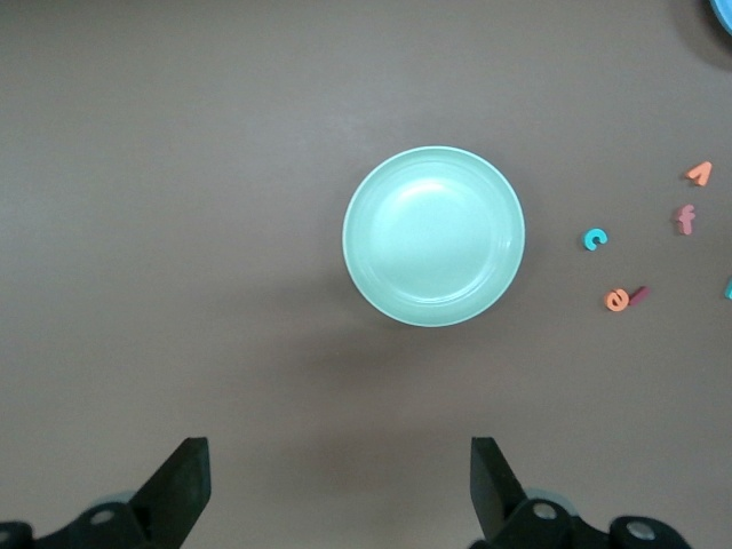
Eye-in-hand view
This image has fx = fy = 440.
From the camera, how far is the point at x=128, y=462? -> 0.557 m
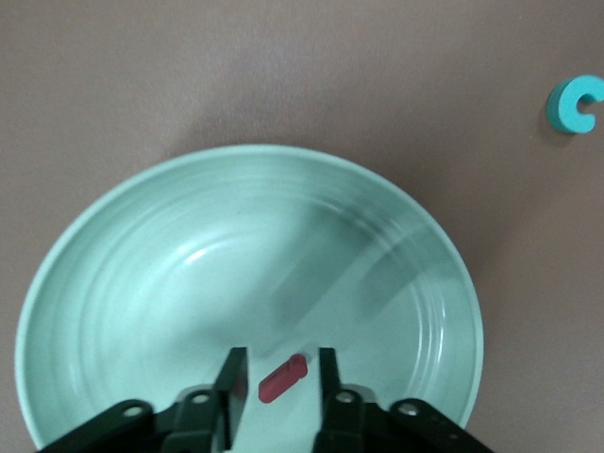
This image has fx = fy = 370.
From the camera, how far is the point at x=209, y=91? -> 0.154 m
